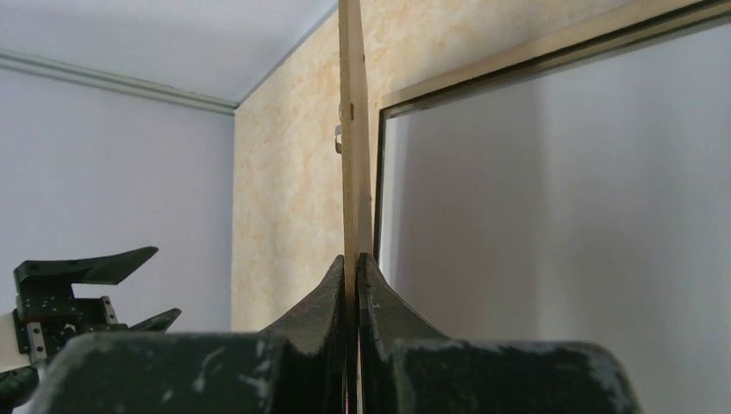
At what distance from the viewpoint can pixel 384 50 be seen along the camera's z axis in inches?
18.43

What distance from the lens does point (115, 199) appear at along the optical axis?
79.5 cm

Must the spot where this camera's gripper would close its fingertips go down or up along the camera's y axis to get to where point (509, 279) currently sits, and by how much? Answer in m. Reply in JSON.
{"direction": "down", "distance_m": 0.038}

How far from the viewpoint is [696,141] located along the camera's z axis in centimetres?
22.1

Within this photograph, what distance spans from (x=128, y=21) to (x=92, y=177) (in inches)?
13.17

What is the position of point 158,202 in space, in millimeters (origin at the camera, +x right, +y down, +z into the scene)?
(-473, -17, 844)

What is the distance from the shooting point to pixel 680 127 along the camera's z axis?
22.8cm

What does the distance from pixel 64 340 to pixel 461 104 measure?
1.557 ft

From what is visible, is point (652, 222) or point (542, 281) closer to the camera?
point (652, 222)

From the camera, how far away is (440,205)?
378 millimetres

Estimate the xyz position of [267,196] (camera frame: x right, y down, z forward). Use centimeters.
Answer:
(-19.3, -2.6, 73.3)

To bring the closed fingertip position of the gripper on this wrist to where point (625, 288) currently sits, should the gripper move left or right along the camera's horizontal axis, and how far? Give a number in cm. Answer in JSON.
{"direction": "right", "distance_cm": 17.7}

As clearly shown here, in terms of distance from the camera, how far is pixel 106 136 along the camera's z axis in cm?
79.9

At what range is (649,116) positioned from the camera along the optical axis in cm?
24.1

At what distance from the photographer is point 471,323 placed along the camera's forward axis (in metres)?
0.339

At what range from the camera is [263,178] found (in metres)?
0.754

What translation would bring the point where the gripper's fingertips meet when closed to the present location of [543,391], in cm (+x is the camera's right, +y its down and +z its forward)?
(1.9, -0.5, -11.8)

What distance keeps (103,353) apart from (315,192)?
553mm

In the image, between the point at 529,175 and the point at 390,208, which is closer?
the point at 529,175

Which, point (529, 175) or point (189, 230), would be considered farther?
point (189, 230)

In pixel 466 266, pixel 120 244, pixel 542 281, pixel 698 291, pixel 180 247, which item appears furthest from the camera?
pixel 180 247

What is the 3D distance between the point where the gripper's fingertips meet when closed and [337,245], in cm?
37.8

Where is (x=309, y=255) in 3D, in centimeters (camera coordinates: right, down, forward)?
(-8.8, 7.2, 58.5)

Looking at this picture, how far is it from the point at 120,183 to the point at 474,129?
0.783 metres

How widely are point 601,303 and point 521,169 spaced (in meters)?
0.118

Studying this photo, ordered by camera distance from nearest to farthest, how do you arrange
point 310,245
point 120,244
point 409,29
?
point 409,29
point 310,245
point 120,244
